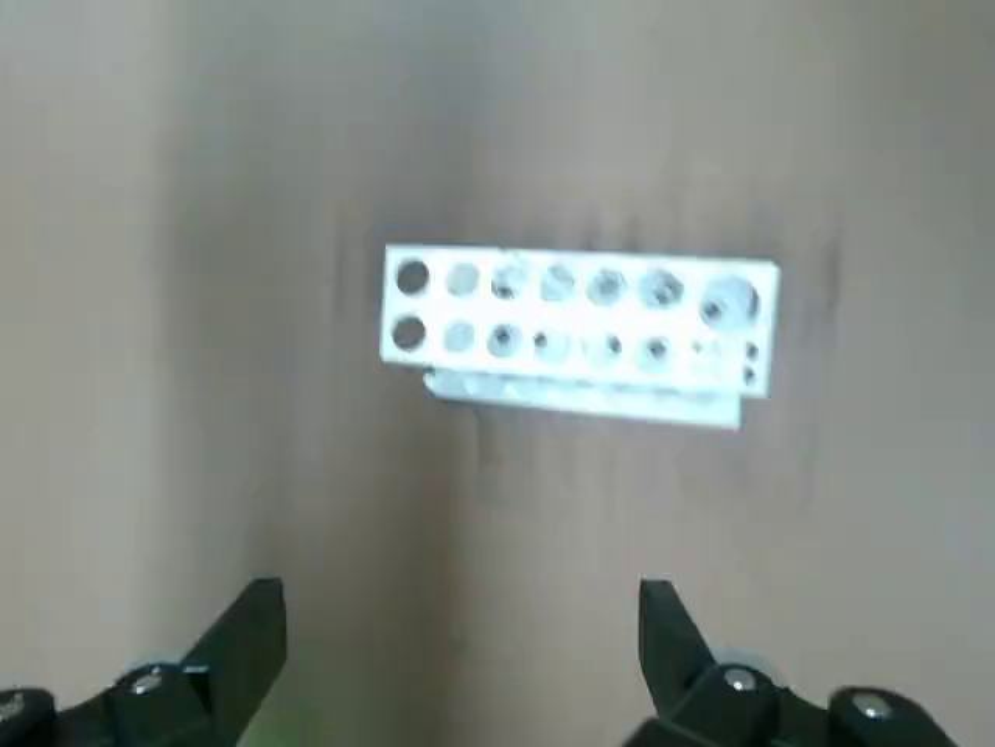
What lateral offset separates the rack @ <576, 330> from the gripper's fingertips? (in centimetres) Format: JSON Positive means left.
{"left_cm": -5.1}
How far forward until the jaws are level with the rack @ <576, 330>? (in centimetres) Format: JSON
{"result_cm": 19.2}
